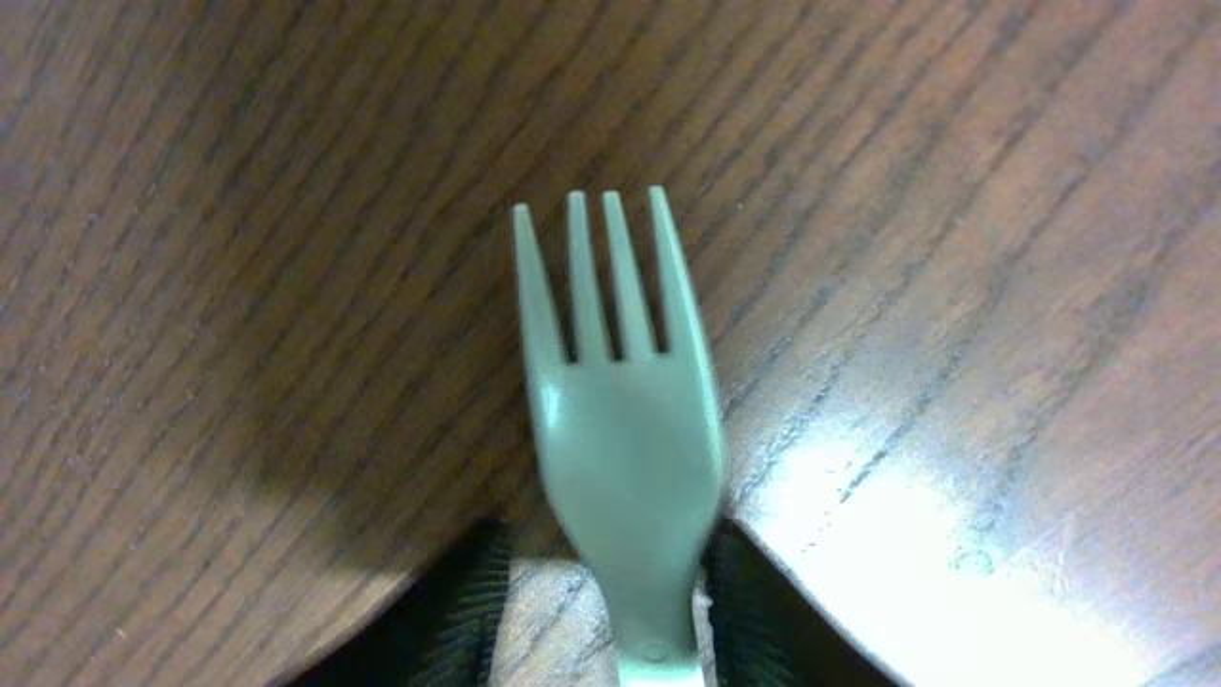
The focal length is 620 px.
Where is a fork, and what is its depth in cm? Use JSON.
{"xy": [624, 416], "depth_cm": 8.3}
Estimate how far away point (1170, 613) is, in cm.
9.8
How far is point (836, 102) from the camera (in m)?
0.080
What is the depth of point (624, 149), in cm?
8.2
